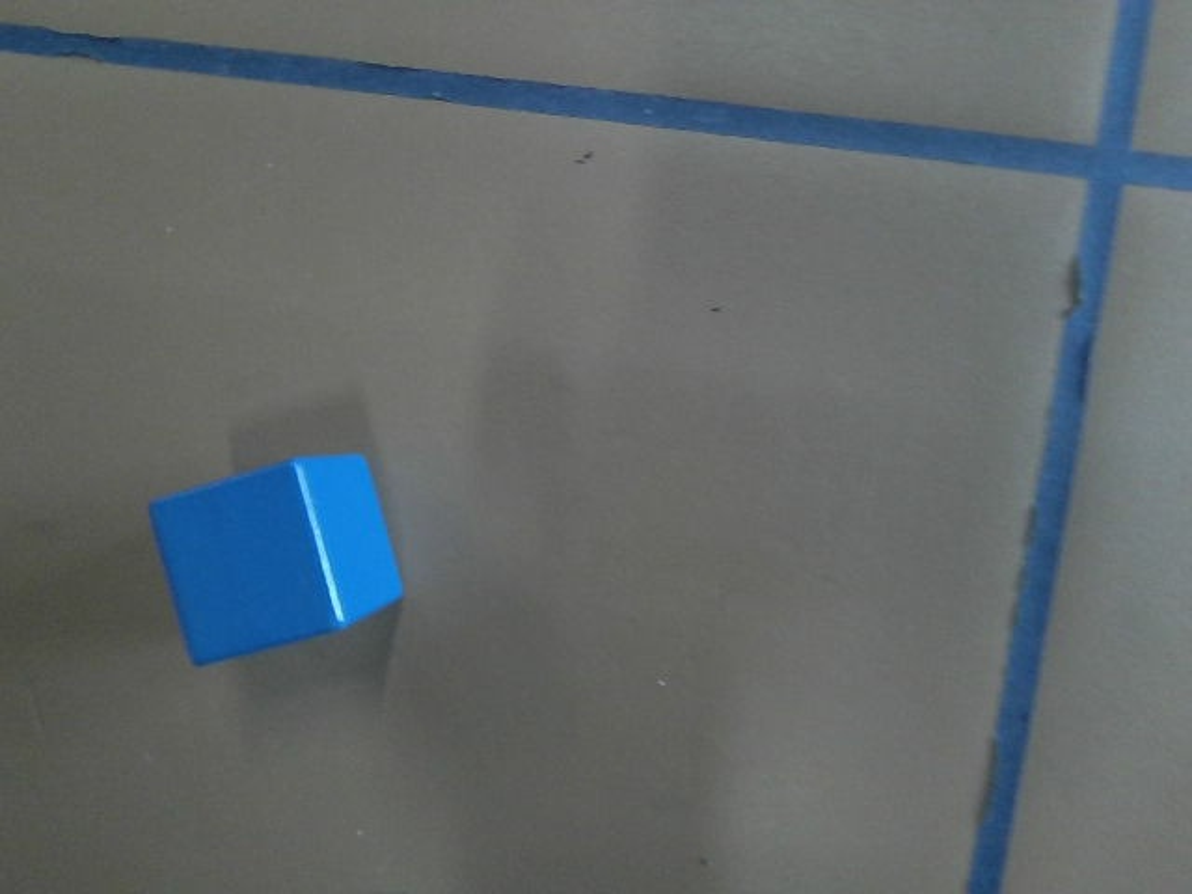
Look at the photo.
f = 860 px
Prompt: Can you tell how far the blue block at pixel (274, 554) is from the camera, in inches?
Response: 9.6 inches

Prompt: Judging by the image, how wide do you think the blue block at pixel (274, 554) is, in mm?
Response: 64 millimetres

